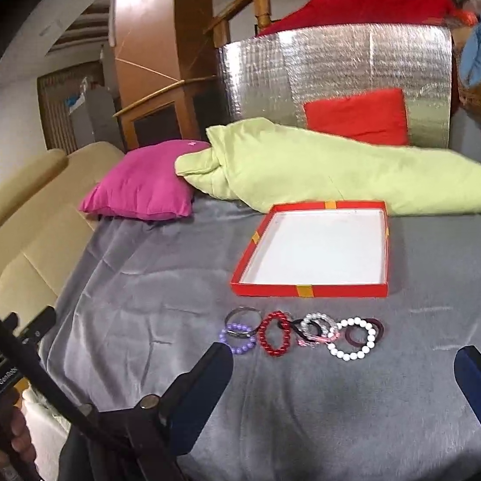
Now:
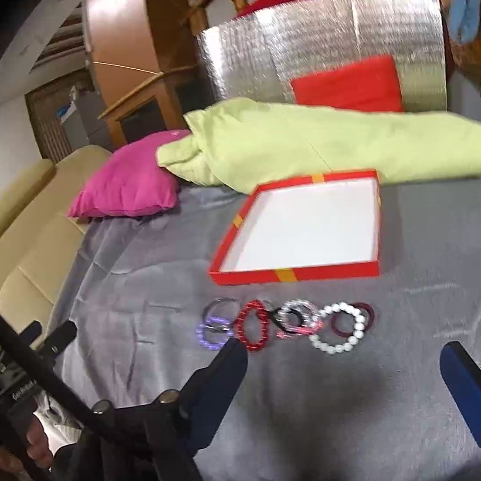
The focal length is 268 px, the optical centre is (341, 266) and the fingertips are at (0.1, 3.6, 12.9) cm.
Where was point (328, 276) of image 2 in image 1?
[342, 294]
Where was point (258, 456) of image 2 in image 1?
[275, 451]
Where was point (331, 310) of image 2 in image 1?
[346, 323]
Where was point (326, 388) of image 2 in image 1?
[341, 390]
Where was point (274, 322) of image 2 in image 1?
[295, 331]
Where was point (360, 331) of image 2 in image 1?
[372, 342]
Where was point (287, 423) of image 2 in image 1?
[305, 420]
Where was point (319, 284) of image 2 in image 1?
[333, 300]
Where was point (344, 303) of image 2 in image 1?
[358, 318]
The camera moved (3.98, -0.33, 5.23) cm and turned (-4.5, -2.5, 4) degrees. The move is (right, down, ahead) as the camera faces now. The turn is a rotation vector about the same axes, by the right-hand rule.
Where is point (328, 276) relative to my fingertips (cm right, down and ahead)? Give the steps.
Match in image 1: (342, 294)
Lens distortion: small
Corrected for the turn = (342, 294) rotated by (4.5, 2.5, -4) degrees = (355, 272)
Parallax in x = 355 − 328 = 27 px
Pixels from centre = 355 − 341 = 14 px
Depth = (focal length × move right − pixels from centre × move ahead) / parallax = (268 × 3.98 − 14 × 5.23) / 27 = (1066.64 − 73.22) / 27 = 993.42 / 27 = 36.8 cm
Right of the camera = (x − centre x) × depth / focal length = (328 − 341) × 36.8 / 268 = -1.8 cm
Down from the camera = (y − centre y) × depth / focal length = (276 − 266) × 36.8 / 268 = 1.4 cm
From the fingertips = (right, down, depth) − fingertips = (-1.8, 1.4, 36.8) − (0.1, 3.6, 12.9) = (-1.9, -2.2, 23.9) cm
Between the fingers? no
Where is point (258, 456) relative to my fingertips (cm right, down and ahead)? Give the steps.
Match in image 1: (275, 451)
Lens distortion: too large to triangulate
Estimated depth ≈ 22.2 cm
Right of the camera ≈ -8.9 cm
Down from the camera ≈ 20.2 cm
From the fingertips = (right, down, depth) − fingertips = (-8.9, 20.2, 22.2) − (0.1, 3.6, 12.9) = (-9.0, 16.6, 9.3) cm
Between the fingers? no
